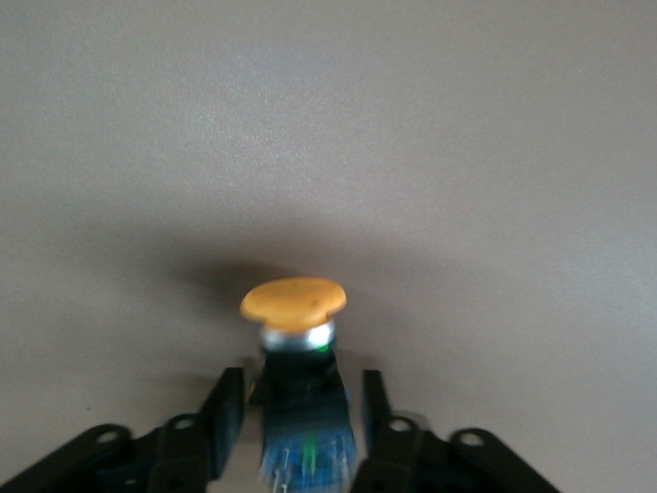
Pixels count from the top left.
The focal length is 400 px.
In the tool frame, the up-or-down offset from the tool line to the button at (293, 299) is 4.3 cm up.
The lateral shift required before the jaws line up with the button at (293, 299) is 0.3 cm left.
